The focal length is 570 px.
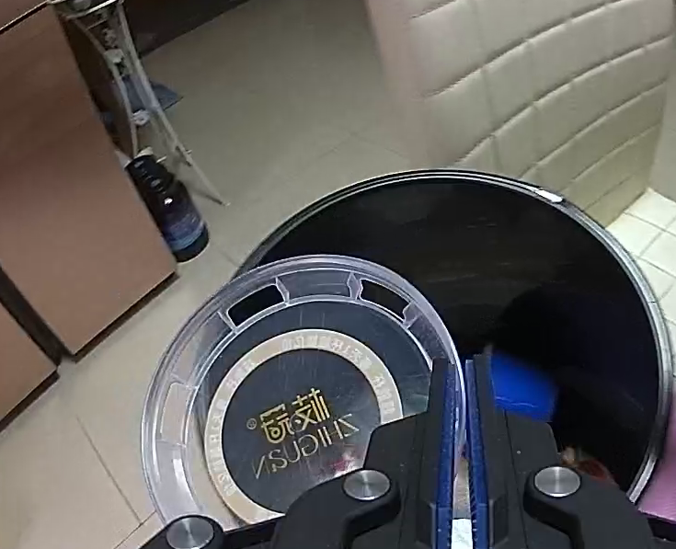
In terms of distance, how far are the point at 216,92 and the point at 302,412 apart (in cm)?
233.5

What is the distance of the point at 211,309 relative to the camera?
0.162 m

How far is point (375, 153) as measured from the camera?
1692mm

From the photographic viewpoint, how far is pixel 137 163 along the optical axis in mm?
1544

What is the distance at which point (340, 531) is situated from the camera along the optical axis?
73 millimetres

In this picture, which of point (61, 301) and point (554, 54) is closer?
point (554, 54)

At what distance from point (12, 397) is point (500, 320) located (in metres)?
1.373

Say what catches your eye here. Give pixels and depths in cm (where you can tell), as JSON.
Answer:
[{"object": "cream padded chair", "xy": [512, 10], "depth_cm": 40.6}, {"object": "black trash bin", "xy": [604, 268], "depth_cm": 25.5}, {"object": "clear plastic lid", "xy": [293, 388]}]

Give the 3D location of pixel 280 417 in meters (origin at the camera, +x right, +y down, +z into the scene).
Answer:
(-0.016, 0.038, 0.146)

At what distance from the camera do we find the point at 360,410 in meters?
0.139

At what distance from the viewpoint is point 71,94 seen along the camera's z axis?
107.6 cm

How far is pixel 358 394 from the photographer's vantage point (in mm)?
141

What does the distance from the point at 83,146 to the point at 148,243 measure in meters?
0.322

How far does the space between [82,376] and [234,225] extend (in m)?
0.606

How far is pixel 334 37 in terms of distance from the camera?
2401 mm

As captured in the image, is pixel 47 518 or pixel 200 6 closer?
pixel 47 518

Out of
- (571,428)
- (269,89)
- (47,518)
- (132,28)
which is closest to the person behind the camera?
(571,428)

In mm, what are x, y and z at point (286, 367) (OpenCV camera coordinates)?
(-14, 25, 151)
